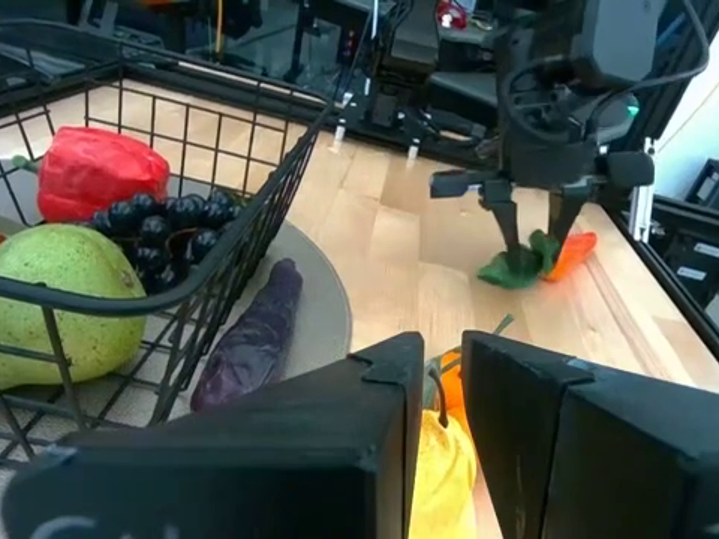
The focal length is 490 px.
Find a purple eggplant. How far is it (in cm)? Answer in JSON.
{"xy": [249, 354], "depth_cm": 24.6}
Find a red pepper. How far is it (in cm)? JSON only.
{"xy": [102, 166], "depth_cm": 30.7}
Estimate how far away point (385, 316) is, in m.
0.374
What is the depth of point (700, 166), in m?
2.629
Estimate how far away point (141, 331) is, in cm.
24.3
